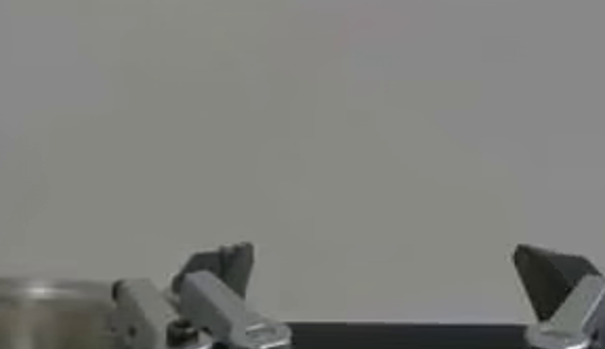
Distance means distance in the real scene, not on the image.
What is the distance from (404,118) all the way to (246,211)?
179mm

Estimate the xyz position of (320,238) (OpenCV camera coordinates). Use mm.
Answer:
(18, 58, 658)

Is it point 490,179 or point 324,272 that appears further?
point 324,272

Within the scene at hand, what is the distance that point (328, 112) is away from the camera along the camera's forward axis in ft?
2.140

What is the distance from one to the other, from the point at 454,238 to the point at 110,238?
0.360 m

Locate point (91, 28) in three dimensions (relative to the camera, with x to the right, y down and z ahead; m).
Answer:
(-0.226, -0.158, 0.756)

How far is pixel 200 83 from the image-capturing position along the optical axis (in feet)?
2.311

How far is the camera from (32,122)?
30.98 inches

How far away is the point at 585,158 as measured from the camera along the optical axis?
56.5 cm

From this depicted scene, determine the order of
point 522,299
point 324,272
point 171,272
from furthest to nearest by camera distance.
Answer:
point 171,272 > point 324,272 > point 522,299

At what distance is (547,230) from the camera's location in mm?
578

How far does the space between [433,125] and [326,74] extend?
0.113 m

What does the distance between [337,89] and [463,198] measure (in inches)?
6.05

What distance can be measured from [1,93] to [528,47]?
57.8cm

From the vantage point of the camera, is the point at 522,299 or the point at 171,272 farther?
the point at 171,272

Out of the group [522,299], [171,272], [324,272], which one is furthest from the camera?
[171,272]

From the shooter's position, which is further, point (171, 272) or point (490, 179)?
point (171, 272)

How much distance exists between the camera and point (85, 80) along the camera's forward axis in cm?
75.9

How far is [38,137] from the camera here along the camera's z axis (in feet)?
2.569

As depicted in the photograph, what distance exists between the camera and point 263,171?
68.0 cm

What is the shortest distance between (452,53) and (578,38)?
108 mm

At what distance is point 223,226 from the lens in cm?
69.7

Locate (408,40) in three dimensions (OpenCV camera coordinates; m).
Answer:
(0.097, -0.121, 0.621)
